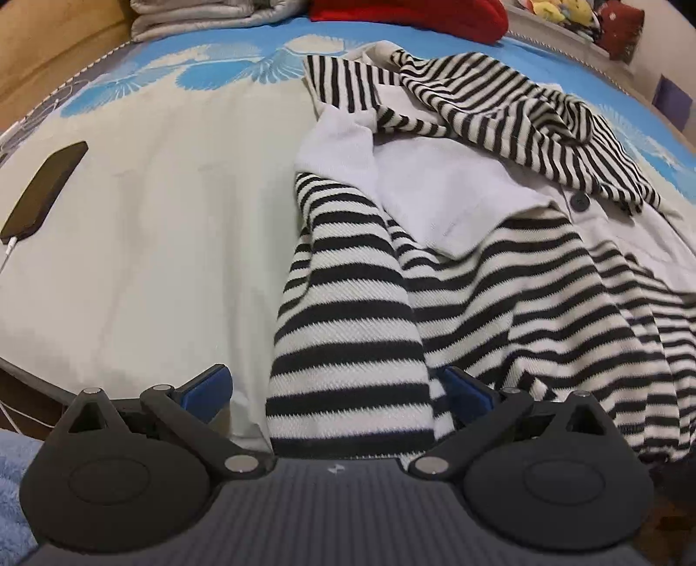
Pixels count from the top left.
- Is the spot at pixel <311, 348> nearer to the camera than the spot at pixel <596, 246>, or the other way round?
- The spot at pixel <311, 348>.
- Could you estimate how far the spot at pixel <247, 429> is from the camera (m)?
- 0.143 m.
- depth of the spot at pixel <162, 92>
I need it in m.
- 0.371 m.
